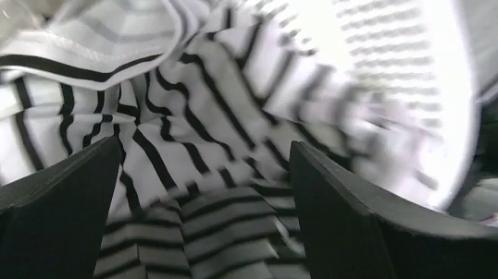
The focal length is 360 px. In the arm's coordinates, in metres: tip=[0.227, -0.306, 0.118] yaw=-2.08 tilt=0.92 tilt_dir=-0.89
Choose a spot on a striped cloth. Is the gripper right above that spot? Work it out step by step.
Striped cloth: at (152, 60)
Spot straight below the gripper: (174, 136)
Error right in the image ≈ -0.016 m
Error up in the image ≈ 0.037 m
Image right, in the arm's axes = (cos(yaw), sin(yaw)) = (cos(-2.08), sin(-2.08)) = (-0.487, -0.873)
Image up, in the arm's axes = (-sin(yaw), cos(yaw)) = (0.873, -0.487)
Move = error right × image right + error up × image up = -0.016 × (-0.487, -0.873) + 0.037 × (0.873, -0.487) = (0.040, -0.004) m
Goal = tip + move = (0.227, -0.306) + (0.040, -0.004) = (0.267, -0.310) m
Distance to move = √(0.040² + (-0.004)²) = 0.040 m
Lined up (within 0.02 m)? 0.040 ≥ 0.02, so no
